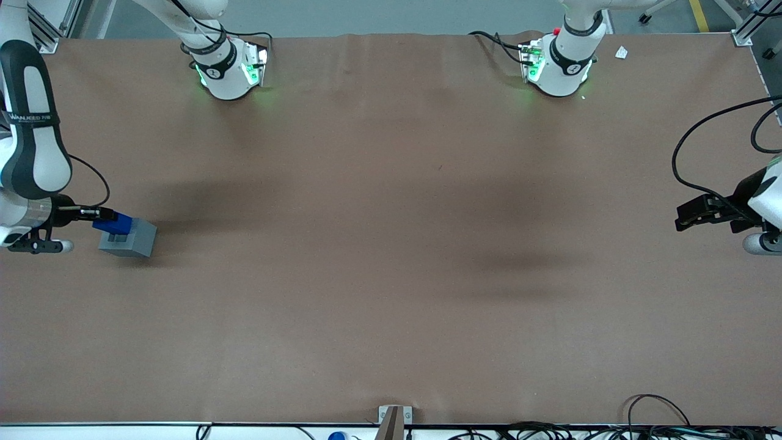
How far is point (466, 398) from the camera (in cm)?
97.6
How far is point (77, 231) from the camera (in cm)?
114.8
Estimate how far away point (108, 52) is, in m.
1.38
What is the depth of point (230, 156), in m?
1.23
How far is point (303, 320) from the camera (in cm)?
104.9
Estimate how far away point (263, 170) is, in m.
1.21
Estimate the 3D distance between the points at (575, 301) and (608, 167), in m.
0.43
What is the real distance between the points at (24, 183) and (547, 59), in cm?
127.6
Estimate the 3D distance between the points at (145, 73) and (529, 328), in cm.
142.9
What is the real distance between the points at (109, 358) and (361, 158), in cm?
84.6
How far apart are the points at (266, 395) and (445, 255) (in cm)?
57.2
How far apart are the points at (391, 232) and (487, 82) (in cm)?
60.0
